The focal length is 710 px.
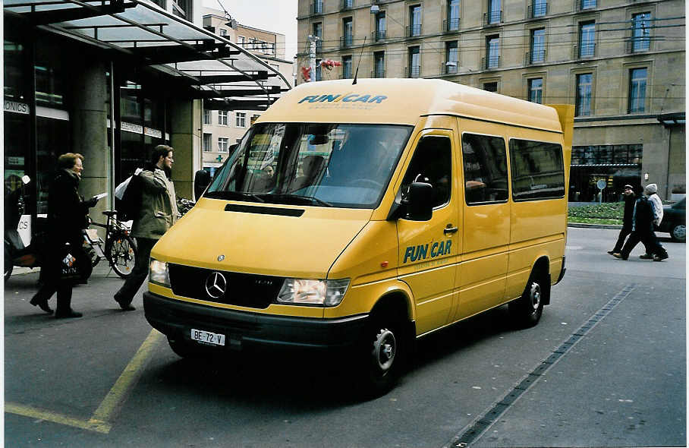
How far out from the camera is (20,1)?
36.1 feet

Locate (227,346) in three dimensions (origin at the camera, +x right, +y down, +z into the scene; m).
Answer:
(-0.81, 0.84, 4.86)

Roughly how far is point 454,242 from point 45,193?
9.45m

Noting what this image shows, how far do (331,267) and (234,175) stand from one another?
168cm

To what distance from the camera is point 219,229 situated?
17.1ft

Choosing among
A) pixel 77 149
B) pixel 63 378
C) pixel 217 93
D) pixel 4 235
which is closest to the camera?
pixel 63 378

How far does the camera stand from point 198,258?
501cm

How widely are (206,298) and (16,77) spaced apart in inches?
359

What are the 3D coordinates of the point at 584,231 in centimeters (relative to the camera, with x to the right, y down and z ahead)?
(809, 24, 2384)

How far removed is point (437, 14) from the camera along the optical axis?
5188 centimetres

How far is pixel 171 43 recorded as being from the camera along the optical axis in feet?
44.8

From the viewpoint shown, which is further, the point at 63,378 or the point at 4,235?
the point at 4,235

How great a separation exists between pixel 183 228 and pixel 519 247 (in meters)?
3.65

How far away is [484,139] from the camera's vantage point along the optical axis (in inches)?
264

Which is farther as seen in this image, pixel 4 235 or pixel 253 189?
pixel 4 235

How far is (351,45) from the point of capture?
2263 inches

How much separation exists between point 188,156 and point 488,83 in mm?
34121

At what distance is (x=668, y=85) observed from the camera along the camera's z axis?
3966 cm

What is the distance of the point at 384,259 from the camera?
16.6 ft

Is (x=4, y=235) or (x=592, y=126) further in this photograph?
(x=592, y=126)

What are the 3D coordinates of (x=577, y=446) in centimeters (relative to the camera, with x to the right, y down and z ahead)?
(144, 137, 436)

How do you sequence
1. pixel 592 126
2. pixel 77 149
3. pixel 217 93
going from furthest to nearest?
pixel 592 126 → pixel 217 93 → pixel 77 149

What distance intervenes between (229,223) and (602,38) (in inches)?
1668
